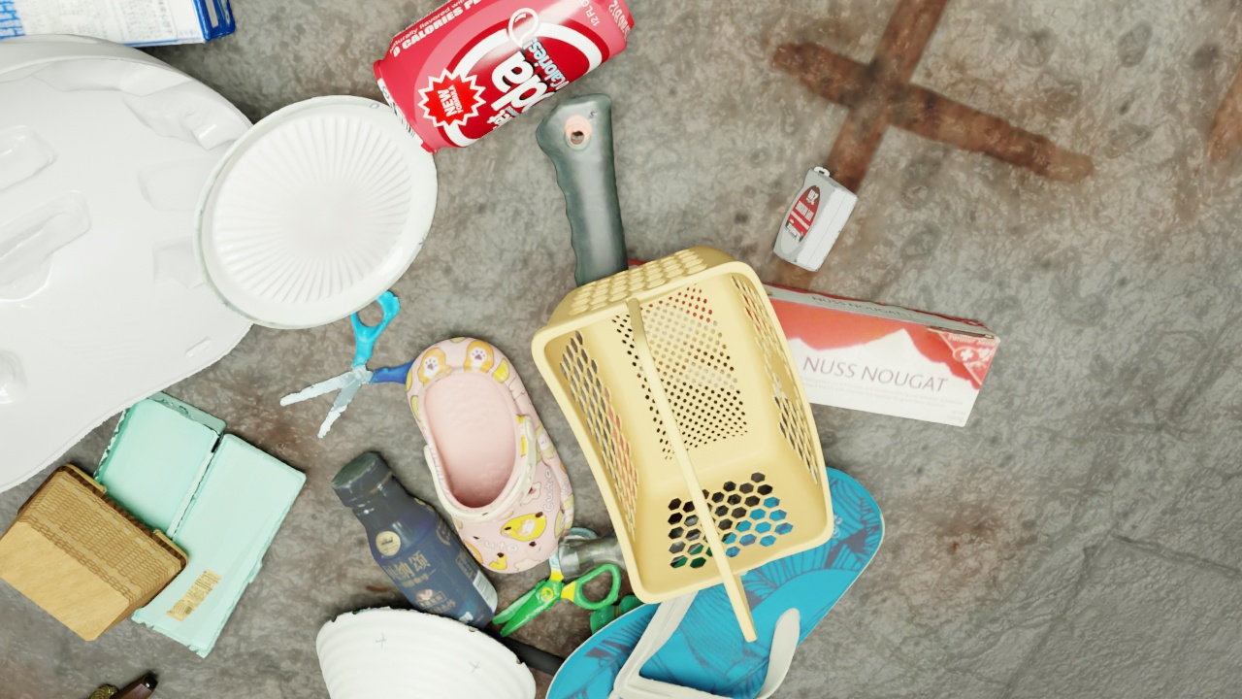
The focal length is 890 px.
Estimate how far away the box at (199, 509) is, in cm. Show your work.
Opposite edges: (231, 433), (134, 621)
Real span parallel to the image plane: about 15.8 cm
Apparent span = sqrt((231 - 134)^2 + (621 - 433)^2) = 212 px
Distance from the camera = focal length * real span / apparent span = 890 * 15.8 / 212 = 66.3 cm
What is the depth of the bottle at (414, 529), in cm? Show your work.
Opposite edges: (346, 463), (484, 628)
Real span parallel to the image plane: about 16.0 cm
Apparent span = sqrt((484 - 346)^2 + (628 - 463)^2) = 215 px
Distance from the camera = focal length * real span / apparent span = 890 * 16.0 / 215 = 66.2 cm
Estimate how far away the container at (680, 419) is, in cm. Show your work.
Opposite edges: (600, 279), (755, 641)
Real span parallel to the image plane: about 22.0 cm
Apparent span = sqrt((755 - 600)^2 + (641 - 279)^2) = 394 px
Distance from the camera = focal length * real span / apparent span = 890 * 22.0 / 394 = 49.7 cm
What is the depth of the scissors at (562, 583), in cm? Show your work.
Opposite edges: (594, 532), (502, 636)
Real span parallel to the image plane: about 11.0 cm
Apparent span = sqrt((594 - 502)^2 + (636 - 532)^2) = 139 px
Distance from the camera = focal length * real span / apparent span = 890 * 11.0 / 139 = 70.4 cm
